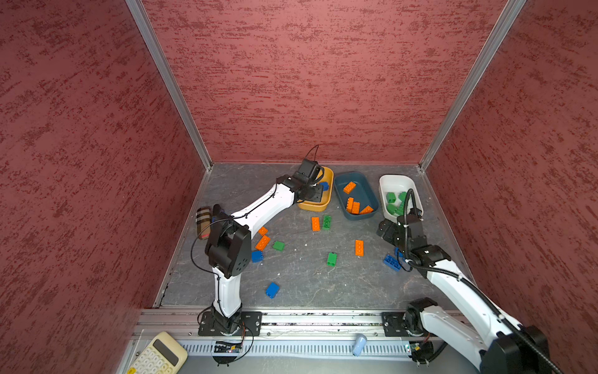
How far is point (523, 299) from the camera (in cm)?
69.8
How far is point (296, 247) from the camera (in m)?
0.935
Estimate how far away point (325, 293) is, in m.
0.823
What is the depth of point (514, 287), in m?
0.729
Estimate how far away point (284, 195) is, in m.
0.607
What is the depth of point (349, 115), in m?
1.030
